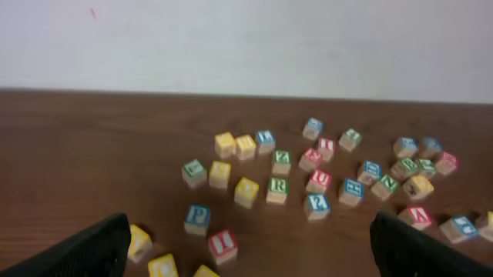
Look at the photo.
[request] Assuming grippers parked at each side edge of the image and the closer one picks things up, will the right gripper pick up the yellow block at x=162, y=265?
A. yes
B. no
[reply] B.
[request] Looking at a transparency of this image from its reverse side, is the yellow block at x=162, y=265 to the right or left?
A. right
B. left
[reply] A.
